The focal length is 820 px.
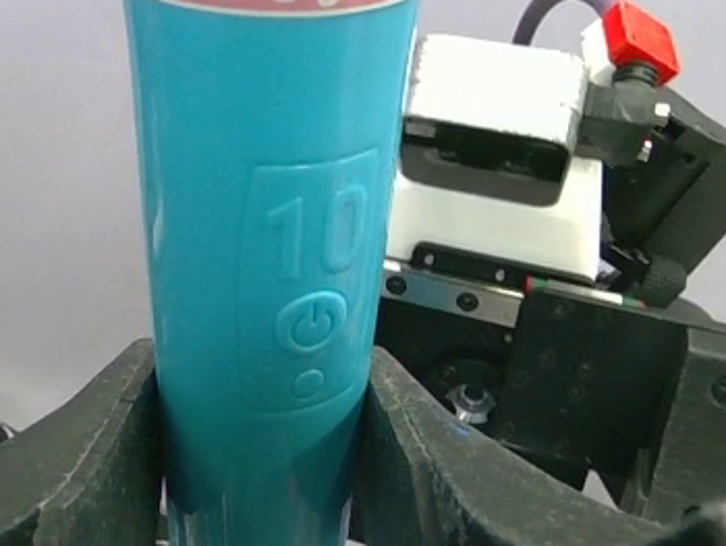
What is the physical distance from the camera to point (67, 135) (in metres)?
0.574

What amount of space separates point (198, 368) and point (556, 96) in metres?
0.119

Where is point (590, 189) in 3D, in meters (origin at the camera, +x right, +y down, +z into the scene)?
(0.059, -0.022, 0.220)

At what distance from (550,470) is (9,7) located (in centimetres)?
47.7

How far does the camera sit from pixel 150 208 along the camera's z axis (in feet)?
0.338

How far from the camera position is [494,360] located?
0.784ft

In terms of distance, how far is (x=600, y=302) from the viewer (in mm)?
214

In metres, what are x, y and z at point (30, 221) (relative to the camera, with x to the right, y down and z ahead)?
(-0.261, -0.041, 0.613)

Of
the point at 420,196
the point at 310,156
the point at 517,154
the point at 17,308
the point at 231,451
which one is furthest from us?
the point at 17,308

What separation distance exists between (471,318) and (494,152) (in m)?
0.049

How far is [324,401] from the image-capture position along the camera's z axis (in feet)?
0.376

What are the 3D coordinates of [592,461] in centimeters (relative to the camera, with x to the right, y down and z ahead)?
(6.2, 5.1, 23.0)

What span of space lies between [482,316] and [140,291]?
1.528 feet

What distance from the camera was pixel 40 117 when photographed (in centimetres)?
56.8

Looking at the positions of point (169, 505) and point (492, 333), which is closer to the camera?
point (169, 505)

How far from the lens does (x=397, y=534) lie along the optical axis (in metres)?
0.098

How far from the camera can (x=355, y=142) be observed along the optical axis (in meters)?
0.094

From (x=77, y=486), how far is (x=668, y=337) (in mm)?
167

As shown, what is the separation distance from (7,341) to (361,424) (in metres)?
0.630

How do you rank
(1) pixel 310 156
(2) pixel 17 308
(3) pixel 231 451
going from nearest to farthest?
(1) pixel 310 156 < (3) pixel 231 451 < (2) pixel 17 308

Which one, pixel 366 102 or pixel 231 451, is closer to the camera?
pixel 366 102

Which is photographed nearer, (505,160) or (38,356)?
(505,160)

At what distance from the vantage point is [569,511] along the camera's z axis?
77 millimetres
